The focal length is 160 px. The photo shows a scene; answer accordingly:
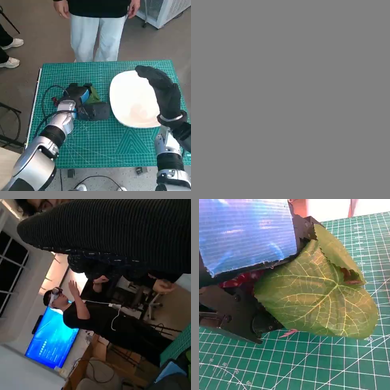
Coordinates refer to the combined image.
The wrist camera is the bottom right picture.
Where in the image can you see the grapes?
(236,280)

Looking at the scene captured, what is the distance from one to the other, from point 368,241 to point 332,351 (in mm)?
170

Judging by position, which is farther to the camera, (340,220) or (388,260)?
(340,220)

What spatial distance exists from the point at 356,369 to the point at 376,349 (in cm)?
2.2

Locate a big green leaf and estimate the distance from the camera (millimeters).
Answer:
(320, 292), 84 millimeters

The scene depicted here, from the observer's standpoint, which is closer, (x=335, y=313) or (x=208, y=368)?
(x=335, y=313)

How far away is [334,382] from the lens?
0.352 feet

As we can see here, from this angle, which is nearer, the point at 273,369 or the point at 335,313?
the point at 335,313

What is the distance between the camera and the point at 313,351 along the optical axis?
127 mm

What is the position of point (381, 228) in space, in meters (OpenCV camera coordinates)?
(0.130, -0.099, 0.231)

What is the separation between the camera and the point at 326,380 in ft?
0.358

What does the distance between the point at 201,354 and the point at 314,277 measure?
141mm

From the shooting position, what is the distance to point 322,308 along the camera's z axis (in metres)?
0.084

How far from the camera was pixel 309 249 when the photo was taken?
84 millimetres

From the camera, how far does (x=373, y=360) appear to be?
11.1 cm

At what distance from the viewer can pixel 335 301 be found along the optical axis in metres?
0.085

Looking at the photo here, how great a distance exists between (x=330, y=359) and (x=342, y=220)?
9.87 inches

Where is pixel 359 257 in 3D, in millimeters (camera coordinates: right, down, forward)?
(82, -47, 197)

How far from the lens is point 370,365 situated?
0.358 feet
